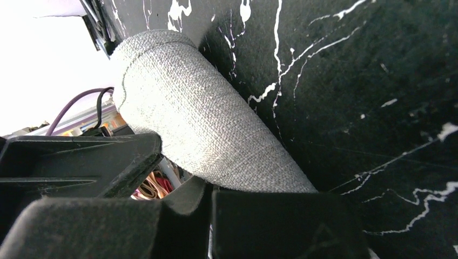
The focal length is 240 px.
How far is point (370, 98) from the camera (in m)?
0.060
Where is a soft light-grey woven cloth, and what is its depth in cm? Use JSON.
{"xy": [177, 100], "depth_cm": 9.9}
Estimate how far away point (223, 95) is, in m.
0.100
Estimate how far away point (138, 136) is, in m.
0.126
